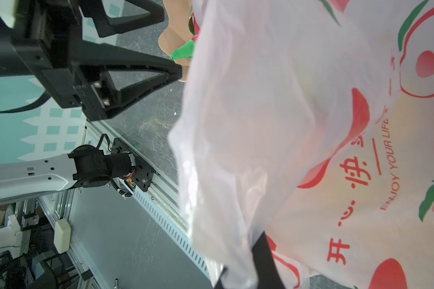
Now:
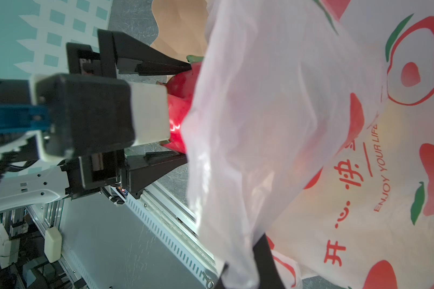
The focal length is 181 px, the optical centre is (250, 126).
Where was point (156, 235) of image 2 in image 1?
[162, 227]
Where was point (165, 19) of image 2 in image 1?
[176, 13]
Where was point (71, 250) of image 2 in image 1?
[79, 242]
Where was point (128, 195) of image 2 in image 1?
[136, 187]
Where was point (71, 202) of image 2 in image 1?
[80, 194]
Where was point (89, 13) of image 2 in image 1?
hidden
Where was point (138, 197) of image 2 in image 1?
[146, 190]
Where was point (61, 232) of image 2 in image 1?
[70, 224]
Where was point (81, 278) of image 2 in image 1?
[89, 270]
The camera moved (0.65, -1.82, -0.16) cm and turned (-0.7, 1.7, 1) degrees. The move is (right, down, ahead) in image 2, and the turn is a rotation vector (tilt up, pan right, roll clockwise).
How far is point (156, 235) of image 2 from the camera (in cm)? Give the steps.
Same point in image 1: (162, 227)
Lens distortion: small, but non-square pixels can throw off triangulation
Depth by eye ≈ 48.3 cm
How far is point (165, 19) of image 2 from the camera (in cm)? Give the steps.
Same point in image 1: (176, 13)
Lens distortion: small, but non-square pixels can throw off triangulation
Depth by eye ≈ 39.3 cm
